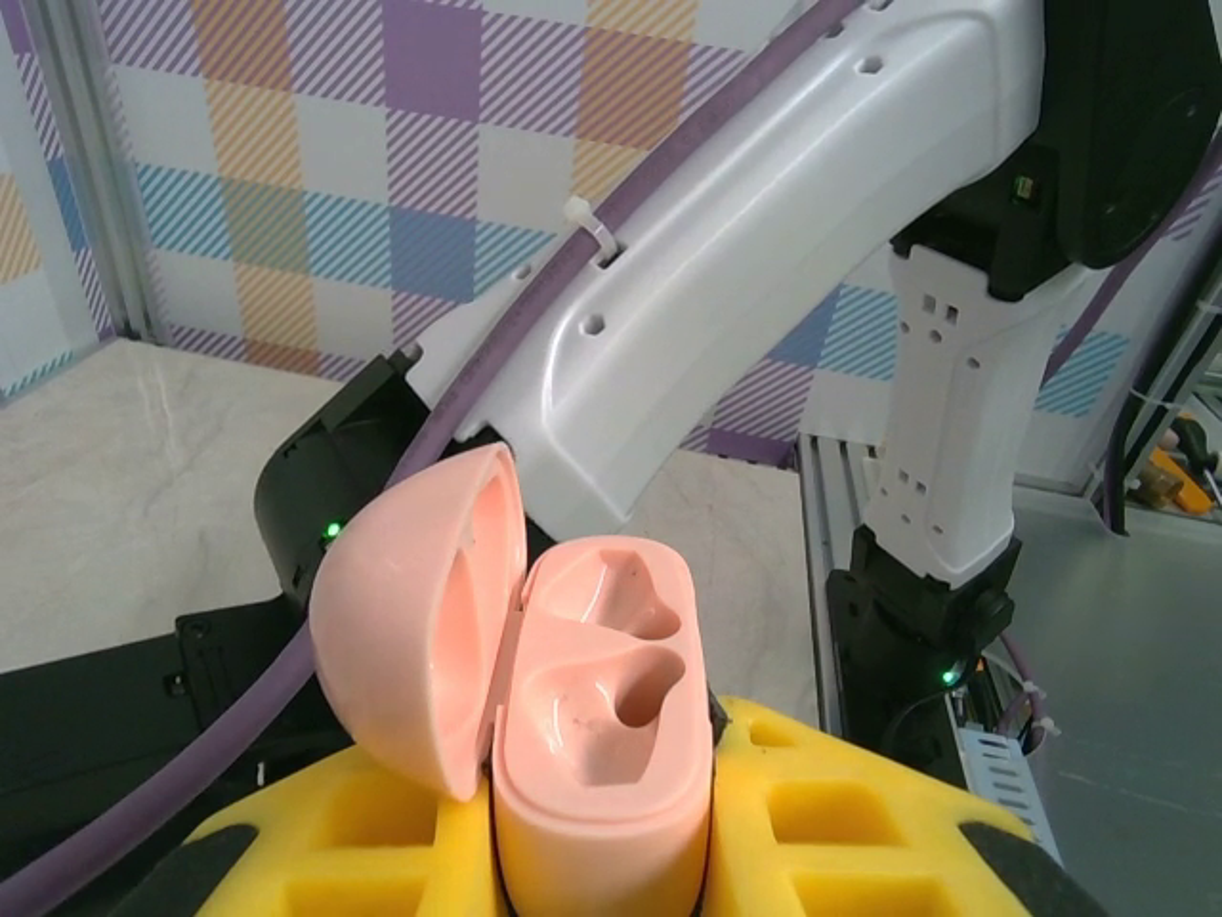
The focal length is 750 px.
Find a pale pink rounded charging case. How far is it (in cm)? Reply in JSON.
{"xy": [434, 648], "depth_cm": 6.2}
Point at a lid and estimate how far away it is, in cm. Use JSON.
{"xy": [417, 587], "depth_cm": 6.4}
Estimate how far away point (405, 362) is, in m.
0.197
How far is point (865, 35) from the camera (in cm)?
18.4
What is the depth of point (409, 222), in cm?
73.3
